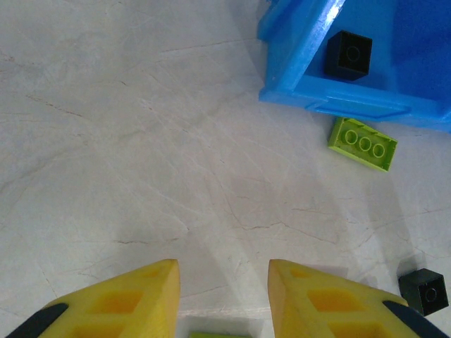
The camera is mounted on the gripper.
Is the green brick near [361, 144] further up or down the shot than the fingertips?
up
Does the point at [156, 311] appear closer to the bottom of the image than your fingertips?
yes
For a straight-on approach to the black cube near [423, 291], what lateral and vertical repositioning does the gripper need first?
7 inches to the right / 6 inches down
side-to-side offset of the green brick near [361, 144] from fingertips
5 inches to the right
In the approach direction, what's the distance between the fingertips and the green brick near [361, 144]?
7 inches
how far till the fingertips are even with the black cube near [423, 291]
4 inches
